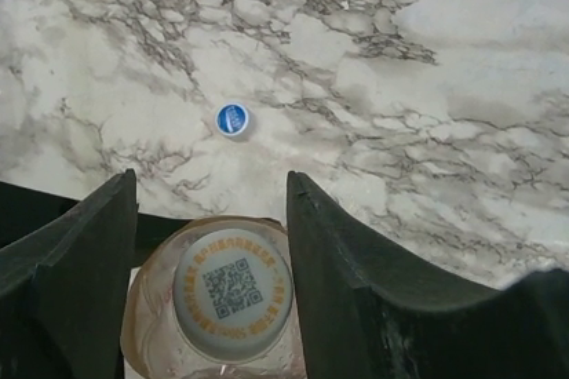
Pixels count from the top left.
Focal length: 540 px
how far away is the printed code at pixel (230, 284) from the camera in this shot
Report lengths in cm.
Roughly 13.0 centimeters.

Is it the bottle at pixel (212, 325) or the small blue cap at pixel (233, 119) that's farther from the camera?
The small blue cap.

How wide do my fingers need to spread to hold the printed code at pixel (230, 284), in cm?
Roughly 1.2 centimeters.

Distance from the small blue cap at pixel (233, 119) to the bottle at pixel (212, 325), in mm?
Roughly 328 millimeters.

